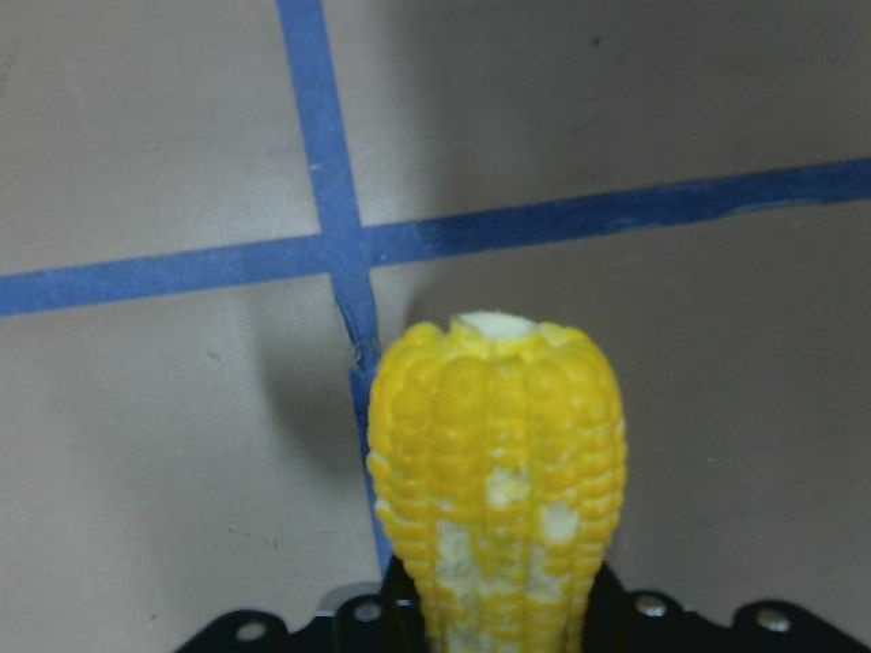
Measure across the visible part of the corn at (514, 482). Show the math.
Physical size ~ 4.5 cm
Opposite edges: (374, 482), (623, 482)
Size in the image = 623 - 374 = 249 px
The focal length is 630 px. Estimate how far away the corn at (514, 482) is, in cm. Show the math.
Distance from the camera = focal length * physical size / size in the image = 630 * 4.5 / 249 = 11.4 cm
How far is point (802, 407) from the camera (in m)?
0.170
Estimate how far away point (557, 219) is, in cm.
15.5
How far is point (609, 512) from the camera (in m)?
0.114
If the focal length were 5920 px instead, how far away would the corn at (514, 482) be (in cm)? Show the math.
Distance from the camera = focal length * physical size / size in the image = 5920 * 4.5 / 249 = 107.0 cm
